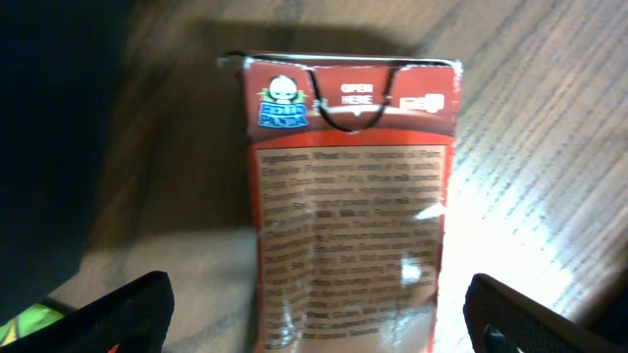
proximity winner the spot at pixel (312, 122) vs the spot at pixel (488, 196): spot at pixel (312, 122)
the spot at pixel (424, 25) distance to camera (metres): 0.122
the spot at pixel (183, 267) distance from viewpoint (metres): 0.135
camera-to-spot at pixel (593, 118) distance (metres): 0.131
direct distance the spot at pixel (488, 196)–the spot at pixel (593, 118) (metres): 0.053
